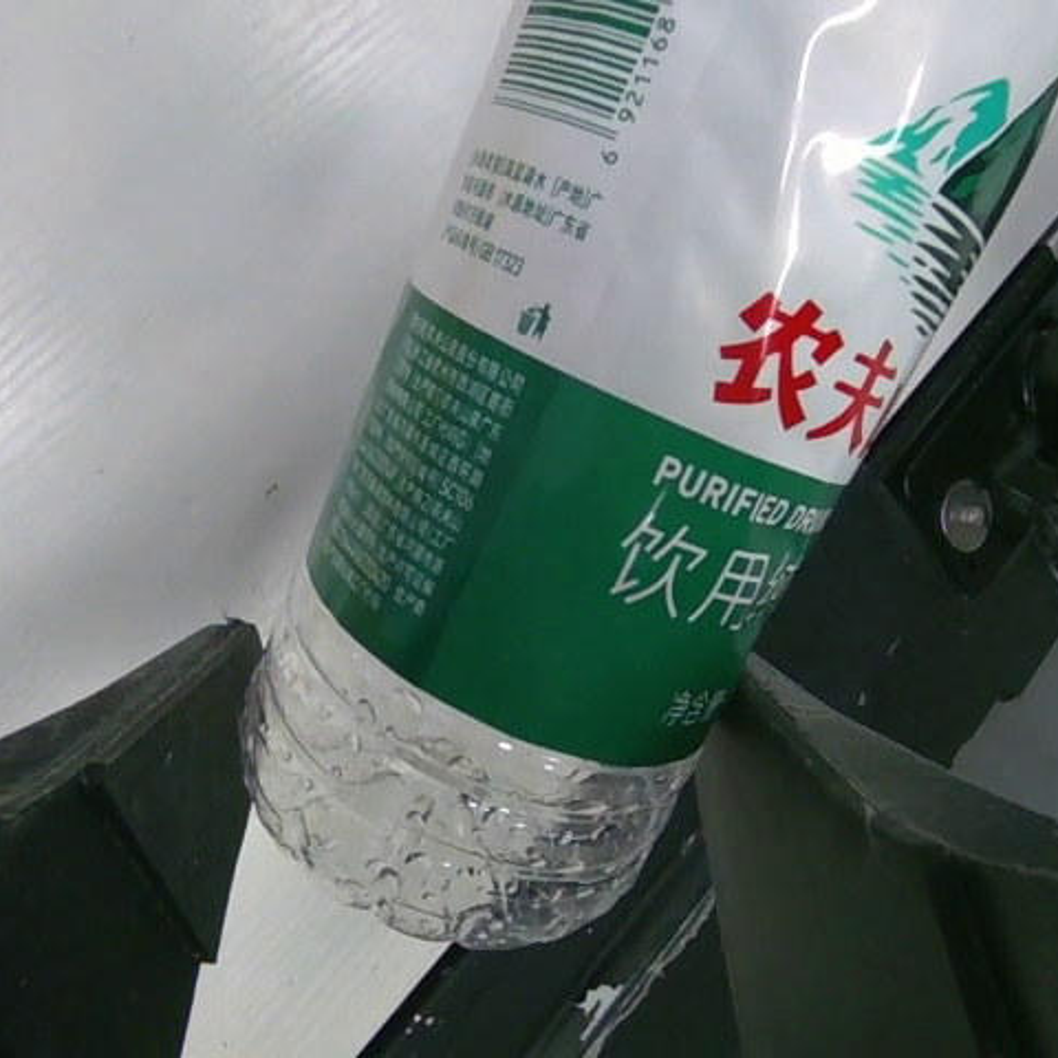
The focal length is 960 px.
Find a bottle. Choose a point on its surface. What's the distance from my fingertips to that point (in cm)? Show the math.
Where the fingertips would meet: pixel (474, 646), depth ≈ 14.9 cm
Bottle: pixel (741, 166), depth ≈ 9.1 cm
Ahead = object depth − fingertip depth = 9.1 − 14.9 = -5.8 cm
Right of the fingertips ≈ 2.7 cm
Down from the fingertips ≈ -5.2 cm
Total distance = √(ahead² + right² + down²) = √((-5.8)² + 2.7² + (-5.2)²) = 8.2 cm
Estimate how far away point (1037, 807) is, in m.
0.434
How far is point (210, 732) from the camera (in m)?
0.120
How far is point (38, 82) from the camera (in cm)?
24.3
